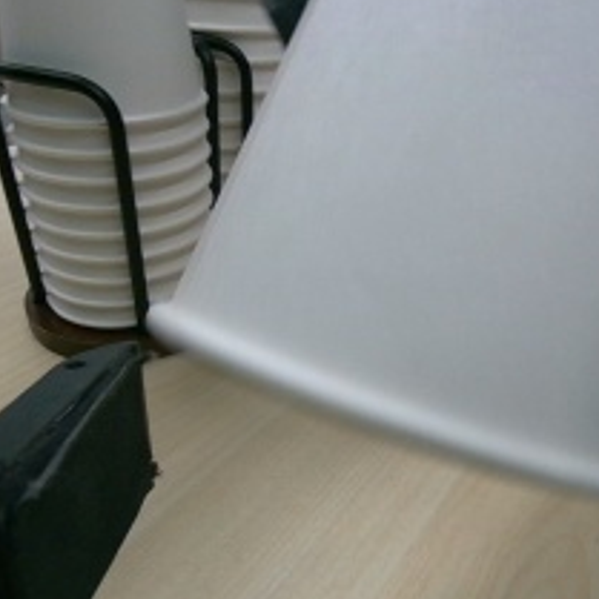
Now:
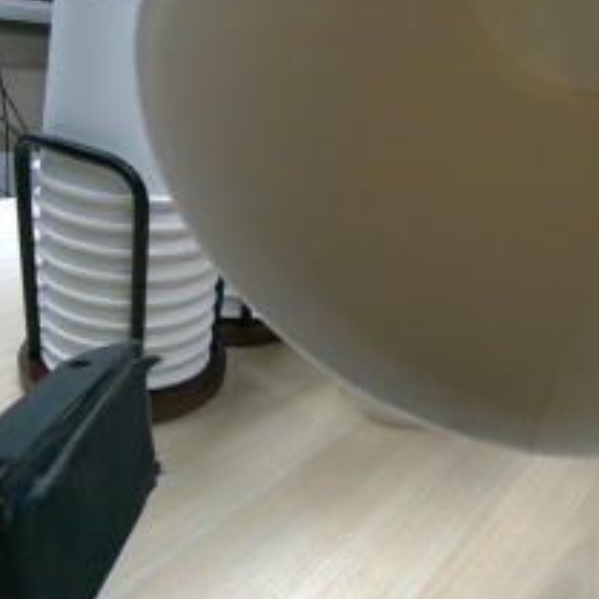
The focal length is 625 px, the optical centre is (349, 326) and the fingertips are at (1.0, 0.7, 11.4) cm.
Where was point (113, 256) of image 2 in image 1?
[98, 186]
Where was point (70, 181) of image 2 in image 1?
[40, 112]
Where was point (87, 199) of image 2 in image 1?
[61, 128]
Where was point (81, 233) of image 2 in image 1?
[62, 166]
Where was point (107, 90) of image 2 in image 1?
[62, 8]
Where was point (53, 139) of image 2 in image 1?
[12, 66]
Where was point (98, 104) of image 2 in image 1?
[56, 24]
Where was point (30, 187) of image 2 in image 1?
[2, 125]
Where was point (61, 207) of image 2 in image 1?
[37, 141]
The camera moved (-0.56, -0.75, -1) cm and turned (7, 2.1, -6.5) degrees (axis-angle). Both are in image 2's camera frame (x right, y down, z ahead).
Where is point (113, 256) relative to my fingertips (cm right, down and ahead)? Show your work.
Match in image 1: (98, 186)
Lens distortion: small
Corrected for the turn = (98, 186) rotated by (-7, -2.1, 6.5) degrees = (90, 234)
Parallax in x = 90 - 113 = -23 px
Pixels from centre = 90 - 349 = -259 px
Depth = (focal length * move right - pixels from centre * move ahead) / parallax = (625 * (-0.56) - (-259) * (-1)) / (-23) = (-350 - 259) / (-23) = -609 / (-23) = 26.5 cm
Right of the camera = (x - centre x) * depth / focal length = (113 - 349) * 26.5 / 625 = -10.0 cm
Down from the camera = (y - centre y) * depth / focal length = (256 - 326) * 26.5 / 625 = -3.0 cm
Offset = (right, down, depth) - fingertips = (-10.0, -3.0, 26.5) - (1.0, 0.7, 11.4) = (-11.0, -3.7, 15.1) cm
Between the fingers? no
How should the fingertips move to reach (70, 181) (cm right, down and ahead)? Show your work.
Match in image 1: (40, 112)
Lens distortion: small
Corrected for the turn = (40, 112) rotated by (-7, -2.1, 6.5) degrees = (45, 157)
Parallax in x = 45 - 70 = -25 px
Pixels from centre = 45 - 349 = -304 px
Depth = (focal length * move right - pixels from centre * move ahead) / parallax = (625 * (-0.56) - (-304) * (-1)) / (-25) = (-350 - 304) / (-25) = -654 / (-25) = 26.2 cm
Right of the camera = (x - centre x) * depth / focal length = (70 - 349) * 26.2 / 625 = -11.7 cm
Down from the camera = (y - centre y) * depth / focal length = (181 - 326) * 26.2 / 625 = -6.1 cm
Offset = (right, down, depth) - fingertips = (-11.7, -6.1, 26.2) - (1.0, 0.7, 11.4) = (-12.7, -6.8, 14.8) cm
Between the fingers? no
